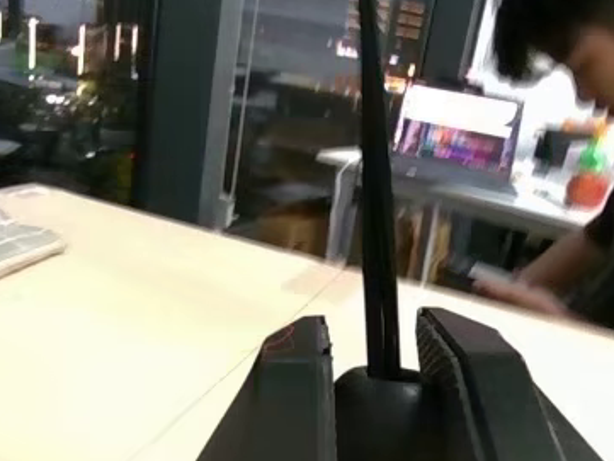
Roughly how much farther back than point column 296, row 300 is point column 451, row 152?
Approximately 85.1 cm

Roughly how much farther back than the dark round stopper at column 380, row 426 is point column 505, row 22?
Approximately 75.6 cm

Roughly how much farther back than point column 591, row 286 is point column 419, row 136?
Approximately 54.1 cm

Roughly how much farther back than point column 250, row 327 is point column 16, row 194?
Approximately 26.6 cm

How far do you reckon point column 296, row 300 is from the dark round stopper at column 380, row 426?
Approximately 49.5 cm

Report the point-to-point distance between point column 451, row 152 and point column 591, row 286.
Approximately 57.9 cm

